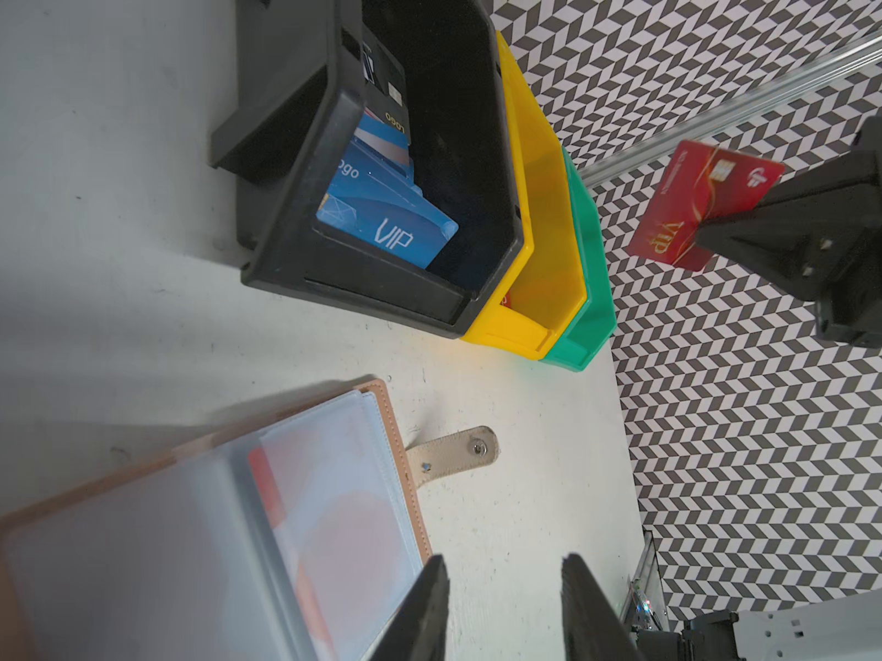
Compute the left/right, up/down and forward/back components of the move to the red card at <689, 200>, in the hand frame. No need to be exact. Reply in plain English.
To bring the fingertips to the red card at <689, 200>, the gripper must move 120 millimeters to the right, 65 millimeters up and 173 millimeters forward.
